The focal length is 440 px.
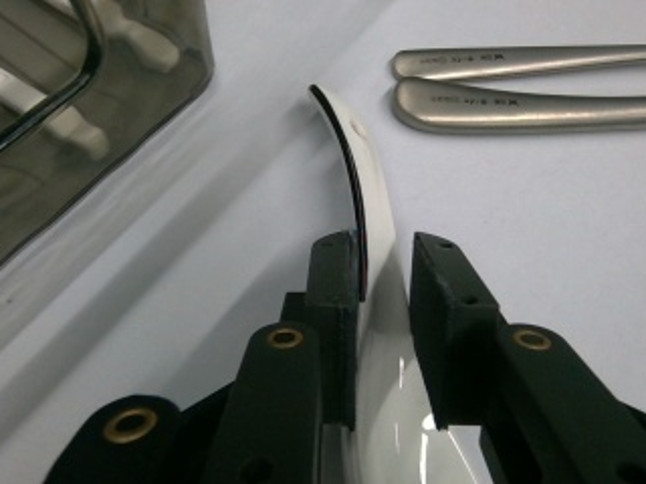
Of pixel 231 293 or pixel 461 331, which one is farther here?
pixel 231 293

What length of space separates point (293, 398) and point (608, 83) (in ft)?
0.54

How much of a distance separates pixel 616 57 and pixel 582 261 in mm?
84

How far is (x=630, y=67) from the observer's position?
0.16m

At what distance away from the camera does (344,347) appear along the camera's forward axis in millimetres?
74

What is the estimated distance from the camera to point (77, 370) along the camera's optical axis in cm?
10.7

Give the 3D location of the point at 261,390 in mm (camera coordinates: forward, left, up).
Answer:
(58, 8, -19)

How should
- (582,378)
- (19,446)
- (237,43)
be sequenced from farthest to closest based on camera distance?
(237,43)
(19,446)
(582,378)

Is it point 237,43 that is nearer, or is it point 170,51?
point 170,51

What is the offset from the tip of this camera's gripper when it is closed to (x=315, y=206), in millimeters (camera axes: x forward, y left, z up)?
(14, 17, 18)

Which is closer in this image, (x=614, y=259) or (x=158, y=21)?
(x=158, y=21)

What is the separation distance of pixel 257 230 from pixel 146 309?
0.114 ft

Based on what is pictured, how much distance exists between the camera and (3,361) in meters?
0.11

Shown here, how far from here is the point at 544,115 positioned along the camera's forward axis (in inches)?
5.55

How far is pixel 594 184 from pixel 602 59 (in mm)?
52

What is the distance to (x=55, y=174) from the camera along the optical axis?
0.354 feet

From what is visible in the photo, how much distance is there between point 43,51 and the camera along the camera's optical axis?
0.13 m

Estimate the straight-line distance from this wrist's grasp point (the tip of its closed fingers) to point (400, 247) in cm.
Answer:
0.8

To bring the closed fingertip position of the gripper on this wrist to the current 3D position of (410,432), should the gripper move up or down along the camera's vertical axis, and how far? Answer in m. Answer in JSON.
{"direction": "down", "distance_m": 0.032}

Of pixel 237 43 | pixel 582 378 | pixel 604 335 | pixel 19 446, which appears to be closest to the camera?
pixel 582 378

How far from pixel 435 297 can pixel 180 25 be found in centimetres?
9.1

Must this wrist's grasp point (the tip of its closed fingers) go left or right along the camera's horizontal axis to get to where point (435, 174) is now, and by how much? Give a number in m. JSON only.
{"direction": "right", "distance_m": 0.020}

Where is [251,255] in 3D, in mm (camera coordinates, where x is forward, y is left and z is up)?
(120, 19, -4)

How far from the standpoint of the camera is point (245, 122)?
135 millimetres

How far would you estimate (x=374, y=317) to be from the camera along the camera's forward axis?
0.308 feet

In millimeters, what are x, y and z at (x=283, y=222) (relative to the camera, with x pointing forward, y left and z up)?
(125, 11, 5)
